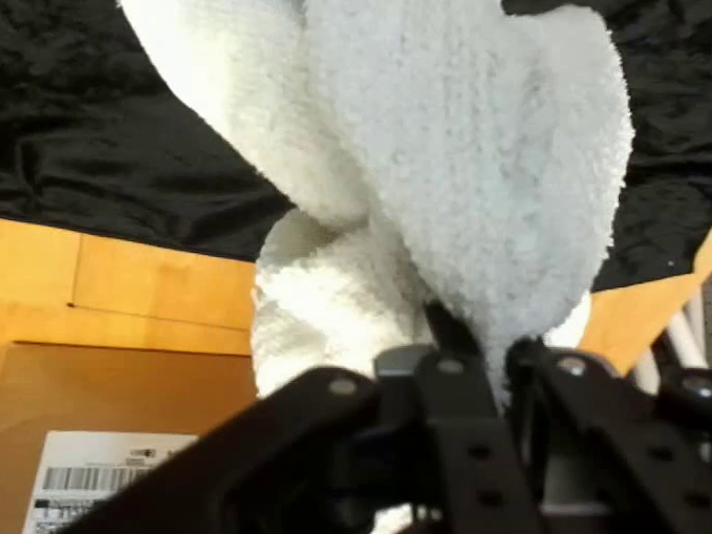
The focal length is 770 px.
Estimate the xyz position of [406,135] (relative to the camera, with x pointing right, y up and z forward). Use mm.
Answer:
(10, 27, 157)

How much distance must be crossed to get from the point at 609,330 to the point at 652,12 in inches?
10.75

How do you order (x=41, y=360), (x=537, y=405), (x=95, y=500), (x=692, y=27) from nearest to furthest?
(x=537, y=405) → (x=692, y=27) → (x=95, y=500) → (x=41, y=360)

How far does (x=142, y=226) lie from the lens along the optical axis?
0.503 m

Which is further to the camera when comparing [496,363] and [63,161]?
[63,161]

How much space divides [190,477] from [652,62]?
0.433m

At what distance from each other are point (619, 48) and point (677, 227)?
160 millimetres

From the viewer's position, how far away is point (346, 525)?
0.124 m

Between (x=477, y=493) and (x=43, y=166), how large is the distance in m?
0.436

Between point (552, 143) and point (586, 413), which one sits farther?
point (552, 143)

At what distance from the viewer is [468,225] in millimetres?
153

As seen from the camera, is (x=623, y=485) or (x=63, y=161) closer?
(x=623, y=485)

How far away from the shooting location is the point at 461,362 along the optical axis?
0.131 meters

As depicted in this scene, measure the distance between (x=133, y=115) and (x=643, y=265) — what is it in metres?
0.374

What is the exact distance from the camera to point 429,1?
0.530 feet

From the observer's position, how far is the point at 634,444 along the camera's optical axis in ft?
0.332

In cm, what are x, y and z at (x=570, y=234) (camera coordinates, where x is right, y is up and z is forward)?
(4.3, 0.7, 15.5)

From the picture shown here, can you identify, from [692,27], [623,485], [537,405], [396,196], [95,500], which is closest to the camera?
[623,485]

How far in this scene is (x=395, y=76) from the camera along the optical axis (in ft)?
0.519

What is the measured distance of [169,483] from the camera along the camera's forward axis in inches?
3.87

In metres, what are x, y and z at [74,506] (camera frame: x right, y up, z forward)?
(-0.174, -0.147, 0.476)

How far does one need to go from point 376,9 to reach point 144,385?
45.2cm

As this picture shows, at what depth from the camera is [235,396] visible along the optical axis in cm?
56.8
